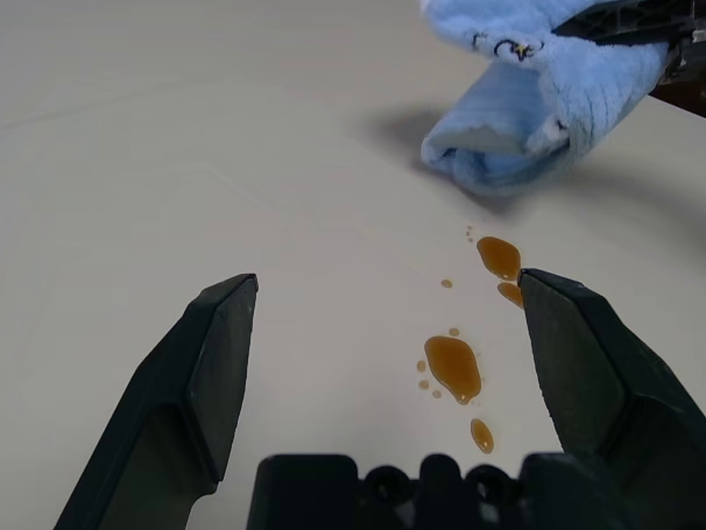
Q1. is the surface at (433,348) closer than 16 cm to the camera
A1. no

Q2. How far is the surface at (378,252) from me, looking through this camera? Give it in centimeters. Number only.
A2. 30.9

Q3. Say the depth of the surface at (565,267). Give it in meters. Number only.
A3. 0.336

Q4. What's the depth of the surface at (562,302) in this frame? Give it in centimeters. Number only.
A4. 10.1

